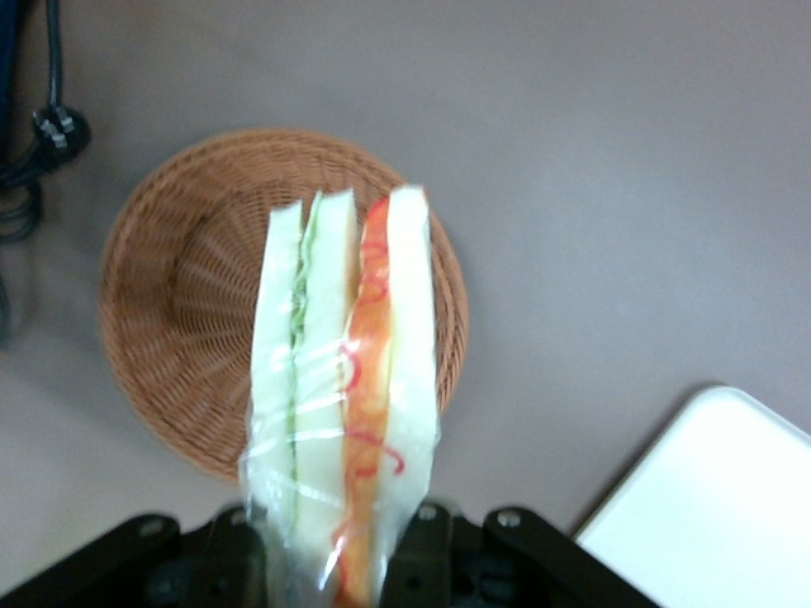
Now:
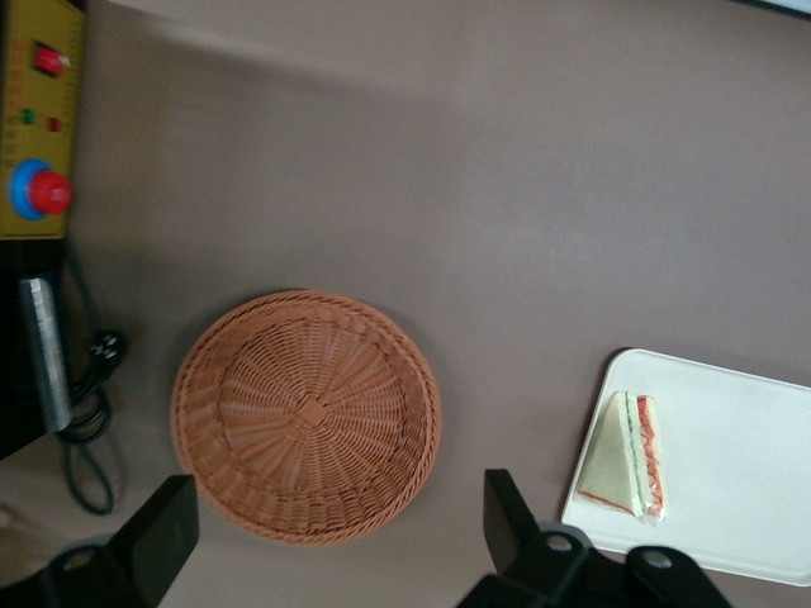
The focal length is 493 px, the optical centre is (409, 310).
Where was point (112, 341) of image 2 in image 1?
[66, 121]
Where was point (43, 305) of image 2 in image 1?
out of view
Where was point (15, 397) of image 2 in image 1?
out of view
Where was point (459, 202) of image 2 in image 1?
[589, 109]
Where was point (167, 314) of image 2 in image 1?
[154, 118]
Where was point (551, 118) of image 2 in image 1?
[765, 36]
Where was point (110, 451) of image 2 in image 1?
[25, 270]
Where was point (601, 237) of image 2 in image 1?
[757, 230]
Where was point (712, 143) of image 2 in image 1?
out of view
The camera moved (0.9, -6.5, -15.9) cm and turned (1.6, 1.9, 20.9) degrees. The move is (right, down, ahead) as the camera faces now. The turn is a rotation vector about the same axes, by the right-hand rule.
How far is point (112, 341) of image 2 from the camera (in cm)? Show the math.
In image 1: (66, 121)
Lens distortion: small
Without the rotation = (66, 121) rotated by (-1.6, -1.9, -20.9) degrees = (0, 271)
Disparity in x = 0 - 112 = -112 px
Pixels from centre = 0 - 409 = -409 px
Depth = (focal length * move right - pixels from centre * move ahead) / disparity = (493 * 0.9 - (-409) * (-15.9)) / (-112) = (443.7 - 6503.1) / (-112) = -6059.4 / (-112) = 54.1 cm
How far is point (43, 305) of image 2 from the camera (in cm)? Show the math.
In image 1: out of view, so can't triangulate
Depth ~ 46.3 cm
